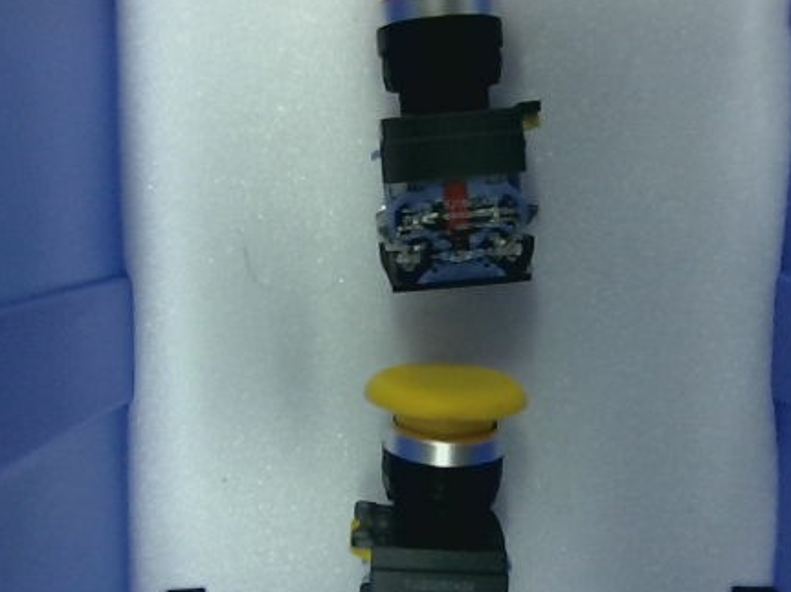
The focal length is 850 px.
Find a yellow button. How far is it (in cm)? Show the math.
Pixel: (432, 398)
Edges: (369, 401), (525, 401)
Size in pixels = 525 - 369 = 156 px
Physical size ≈ 3.8 cm
Distance from the camera = focal length × physical size / size in pixels = 850 × 3.8 / 156 = 20.7 cm
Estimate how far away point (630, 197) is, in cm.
22.0
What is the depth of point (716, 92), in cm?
21.7
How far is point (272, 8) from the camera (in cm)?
21.5
